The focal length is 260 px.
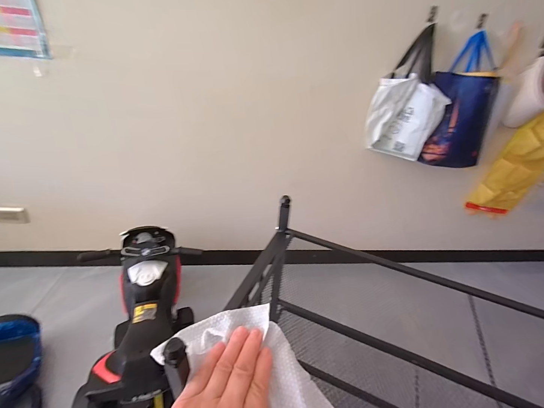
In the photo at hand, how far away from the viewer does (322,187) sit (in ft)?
5.010

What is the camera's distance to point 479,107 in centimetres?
100.4

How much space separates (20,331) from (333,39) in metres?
1.640

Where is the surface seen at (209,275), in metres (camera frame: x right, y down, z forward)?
(-0.316, 0.362, 1.309)

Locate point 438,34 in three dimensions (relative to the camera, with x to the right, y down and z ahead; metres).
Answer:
(0.638, -0.651, 0.990)

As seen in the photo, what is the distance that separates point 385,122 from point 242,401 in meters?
1.056

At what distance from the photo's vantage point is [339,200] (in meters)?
1.558

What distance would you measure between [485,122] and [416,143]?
1.122ft

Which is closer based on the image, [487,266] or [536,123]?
[536,123]

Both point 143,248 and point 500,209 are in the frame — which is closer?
point 143,248

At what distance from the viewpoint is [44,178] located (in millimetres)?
1299

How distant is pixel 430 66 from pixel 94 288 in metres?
1.753

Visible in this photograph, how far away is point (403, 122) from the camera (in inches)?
41.40

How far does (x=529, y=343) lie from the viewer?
1.082 meters

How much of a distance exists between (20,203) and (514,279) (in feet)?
9.895

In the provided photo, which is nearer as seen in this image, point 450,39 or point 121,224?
point 450,39

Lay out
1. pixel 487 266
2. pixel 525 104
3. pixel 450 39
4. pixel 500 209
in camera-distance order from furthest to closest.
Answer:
1. pixel 487 266
2. pixel 500 209
3. pixel 525 104
4. pixel 450 39

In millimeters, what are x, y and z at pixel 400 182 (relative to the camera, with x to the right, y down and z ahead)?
(727, -124, 1457)

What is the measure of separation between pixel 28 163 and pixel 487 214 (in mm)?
2422

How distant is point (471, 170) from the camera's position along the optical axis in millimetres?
1300

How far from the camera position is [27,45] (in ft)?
2.725

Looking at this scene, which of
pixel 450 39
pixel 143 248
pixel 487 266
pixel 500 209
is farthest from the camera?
pixel 487 266

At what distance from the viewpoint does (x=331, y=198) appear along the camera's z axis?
1.555 meters
